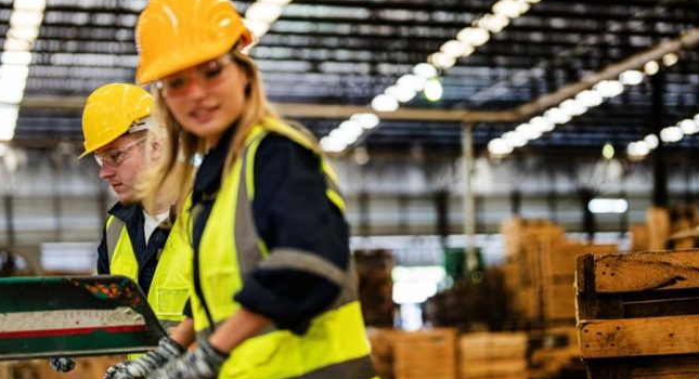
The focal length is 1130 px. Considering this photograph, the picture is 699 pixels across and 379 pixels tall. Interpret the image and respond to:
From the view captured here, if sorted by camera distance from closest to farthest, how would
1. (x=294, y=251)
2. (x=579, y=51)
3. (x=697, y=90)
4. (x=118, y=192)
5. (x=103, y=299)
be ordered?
(x=294, y=251), (x=103, y=299), (x=118, y=192), (x=579, y=51), (x=697, y=90)

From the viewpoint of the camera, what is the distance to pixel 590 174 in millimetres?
35217

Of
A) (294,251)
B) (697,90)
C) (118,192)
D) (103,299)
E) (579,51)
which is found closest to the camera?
(294,251)

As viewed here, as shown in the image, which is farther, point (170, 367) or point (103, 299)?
point (103, 299)

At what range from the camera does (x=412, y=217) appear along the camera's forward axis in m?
33.6

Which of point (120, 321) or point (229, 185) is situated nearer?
point (229, 185)

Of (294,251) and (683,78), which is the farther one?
(683,78)

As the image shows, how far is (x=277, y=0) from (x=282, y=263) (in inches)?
614

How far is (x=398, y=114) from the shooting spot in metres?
22.6

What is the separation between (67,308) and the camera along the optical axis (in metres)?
3.77

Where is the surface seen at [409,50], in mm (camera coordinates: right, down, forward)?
(1130, -2640, 21383)

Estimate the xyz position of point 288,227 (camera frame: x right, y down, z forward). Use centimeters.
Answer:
(-15, 10, 280)

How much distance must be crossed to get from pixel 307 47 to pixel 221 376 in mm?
18331

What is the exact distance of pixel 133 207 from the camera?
16.5 feet

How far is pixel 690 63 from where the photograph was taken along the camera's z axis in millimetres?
23898

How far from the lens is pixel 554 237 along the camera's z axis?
17.4m

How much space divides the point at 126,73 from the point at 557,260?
10163 millimetres

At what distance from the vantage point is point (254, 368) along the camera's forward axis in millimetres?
2942

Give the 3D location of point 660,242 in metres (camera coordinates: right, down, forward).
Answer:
(5.05, 0.85, 18.25)

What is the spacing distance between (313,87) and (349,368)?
2226 centimetres

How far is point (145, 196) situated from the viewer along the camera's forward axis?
11.1 feet

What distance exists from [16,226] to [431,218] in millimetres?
11890

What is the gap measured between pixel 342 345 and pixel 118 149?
231 centimetres
